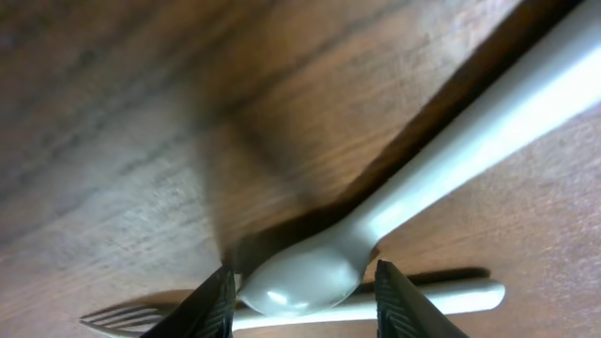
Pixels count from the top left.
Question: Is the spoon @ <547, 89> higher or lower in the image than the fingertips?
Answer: Higher

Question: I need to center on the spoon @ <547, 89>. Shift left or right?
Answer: Right

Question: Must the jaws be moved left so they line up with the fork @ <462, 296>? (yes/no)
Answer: No

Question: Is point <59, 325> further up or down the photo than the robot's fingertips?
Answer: Down

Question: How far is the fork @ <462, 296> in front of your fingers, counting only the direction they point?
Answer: 0.3 in

